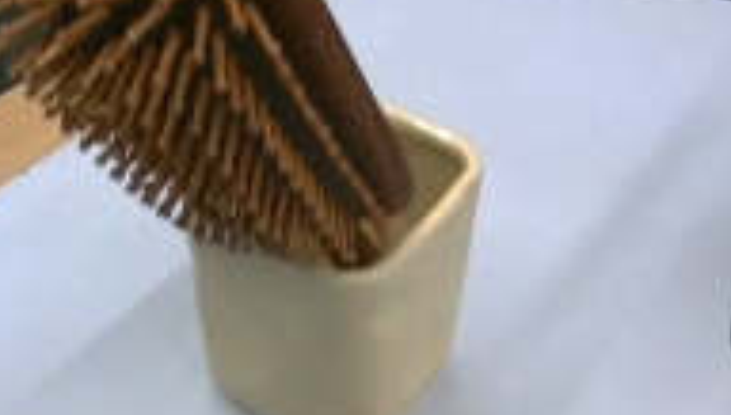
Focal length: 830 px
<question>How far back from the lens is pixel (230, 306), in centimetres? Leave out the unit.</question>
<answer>28.0</answer>
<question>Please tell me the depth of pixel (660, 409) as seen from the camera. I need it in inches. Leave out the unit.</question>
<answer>13.5</answer>
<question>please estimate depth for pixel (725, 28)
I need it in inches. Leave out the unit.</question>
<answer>21.5</answer>
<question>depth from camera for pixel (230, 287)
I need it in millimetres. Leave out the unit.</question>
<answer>272</answer>
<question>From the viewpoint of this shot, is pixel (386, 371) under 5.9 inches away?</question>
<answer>no</answer>
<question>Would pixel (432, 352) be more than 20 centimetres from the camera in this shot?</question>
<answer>yes</answer>
